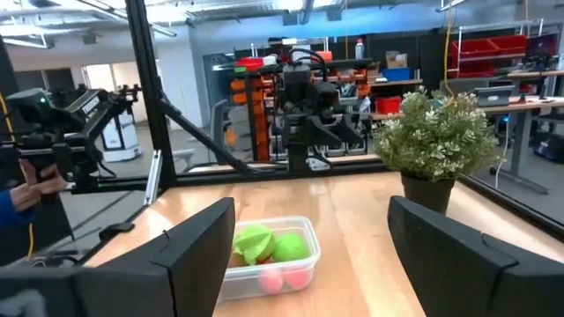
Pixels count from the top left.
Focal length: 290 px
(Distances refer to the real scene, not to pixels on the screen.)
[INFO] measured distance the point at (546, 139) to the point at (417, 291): 414.3 centimetres.
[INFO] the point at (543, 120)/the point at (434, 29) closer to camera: The point at (543, 120).
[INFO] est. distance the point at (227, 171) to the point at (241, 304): 50.1 centimetres.
